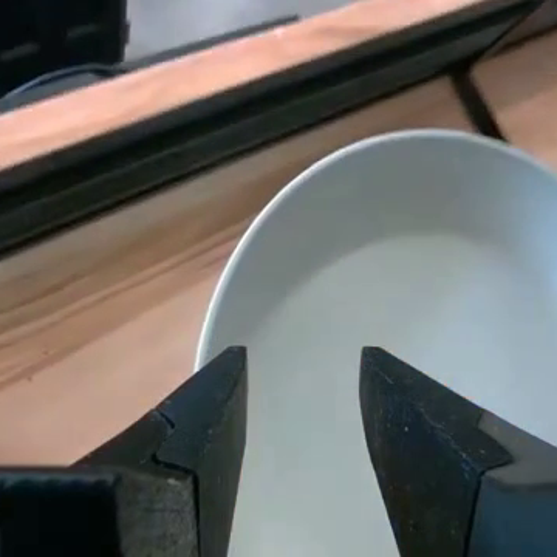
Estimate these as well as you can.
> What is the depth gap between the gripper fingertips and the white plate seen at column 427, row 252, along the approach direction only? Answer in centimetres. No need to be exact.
10 cm
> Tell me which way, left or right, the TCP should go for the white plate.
Right
